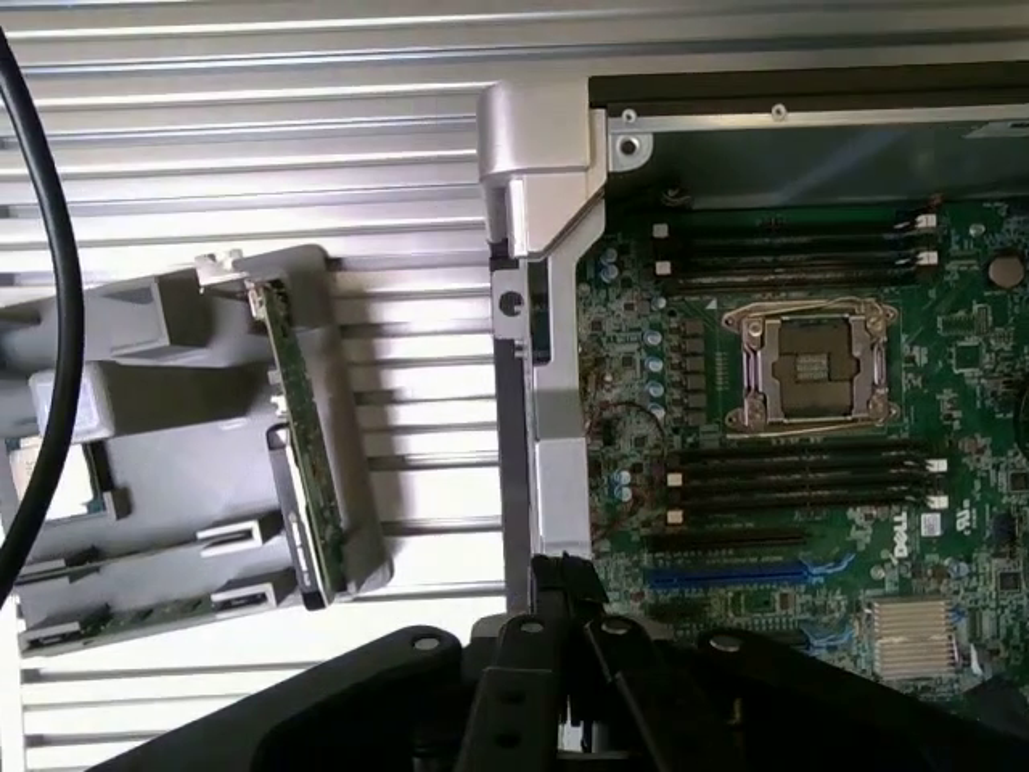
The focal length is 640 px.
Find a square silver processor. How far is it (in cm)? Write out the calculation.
Location: (812, 353)
Opposite edges: (743, 368), (884, 363)
Span in the image = sqrt((884 - 743)^2 + (368 - 363)^2) = 141 px
Physical span: about 8.1 cm
Distance = focal length * physical span / span in the image = 640 * 8.1 / 141 = 36.8 cm
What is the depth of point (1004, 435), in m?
0.361
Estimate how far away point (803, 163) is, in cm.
27.9
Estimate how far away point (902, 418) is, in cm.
36.1
